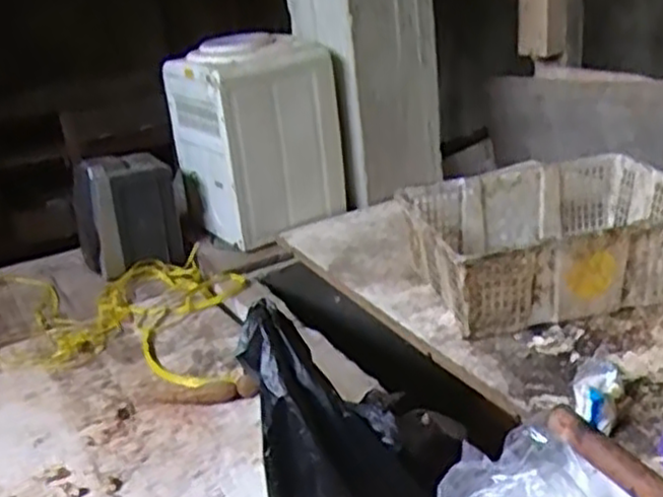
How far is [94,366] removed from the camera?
1.37 m

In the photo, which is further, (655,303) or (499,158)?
(499,158)

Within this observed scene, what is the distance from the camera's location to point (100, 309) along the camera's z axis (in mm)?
1547

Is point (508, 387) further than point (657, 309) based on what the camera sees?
No

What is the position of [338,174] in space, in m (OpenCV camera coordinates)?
(0.016, -0.173, 1.779)

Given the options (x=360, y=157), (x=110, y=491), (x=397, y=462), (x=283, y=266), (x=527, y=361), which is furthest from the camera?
(x=360, y=157)

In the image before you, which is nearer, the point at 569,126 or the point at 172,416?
the point at 172,416

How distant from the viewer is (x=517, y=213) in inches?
60.99

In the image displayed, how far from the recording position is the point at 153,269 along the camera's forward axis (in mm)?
1732

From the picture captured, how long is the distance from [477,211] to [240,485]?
0.76 metres

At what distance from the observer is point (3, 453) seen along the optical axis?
114.4 centimetres

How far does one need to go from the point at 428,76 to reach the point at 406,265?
55.9 cm

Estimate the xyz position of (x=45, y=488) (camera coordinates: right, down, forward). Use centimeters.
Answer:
(-40.8, 34.3, 105.6)

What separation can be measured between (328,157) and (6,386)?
844 mm

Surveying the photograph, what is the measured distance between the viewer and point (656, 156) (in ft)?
5.76

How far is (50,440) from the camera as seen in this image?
1.15 metres

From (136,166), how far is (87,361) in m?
0.55

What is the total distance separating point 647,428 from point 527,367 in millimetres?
197

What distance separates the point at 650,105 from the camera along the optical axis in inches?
66.88

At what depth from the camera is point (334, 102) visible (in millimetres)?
1739

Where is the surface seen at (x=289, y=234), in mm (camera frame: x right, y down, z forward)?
(-95, -31, 1716)

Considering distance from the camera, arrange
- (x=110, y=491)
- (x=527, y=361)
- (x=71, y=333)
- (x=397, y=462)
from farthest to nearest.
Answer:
(x=71, y=333) → (x=527, y=361) → (x=110, y=491) → (x=397, y=462)

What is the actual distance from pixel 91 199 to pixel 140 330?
381 millimetres
